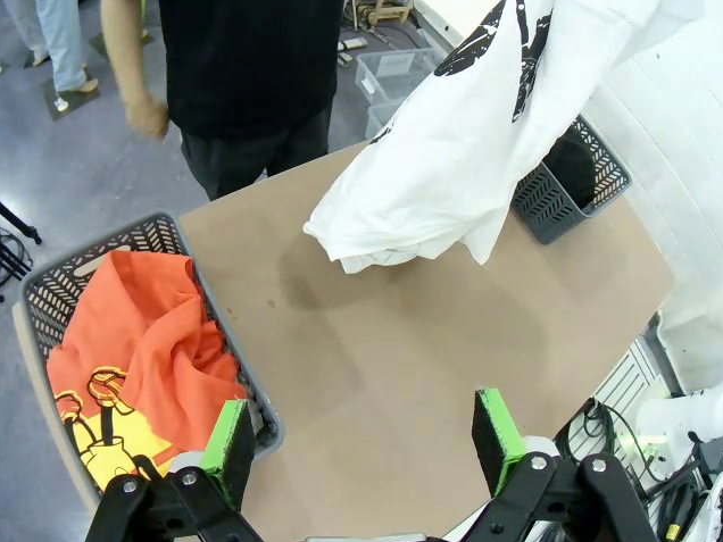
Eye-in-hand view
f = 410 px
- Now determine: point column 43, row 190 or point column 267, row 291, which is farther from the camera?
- point column 43, row 190
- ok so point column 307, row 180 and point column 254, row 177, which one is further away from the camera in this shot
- point column 254, row 177
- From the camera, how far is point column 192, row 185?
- 1.56 m
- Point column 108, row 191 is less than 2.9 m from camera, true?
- yes
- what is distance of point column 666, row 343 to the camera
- 1.78 m
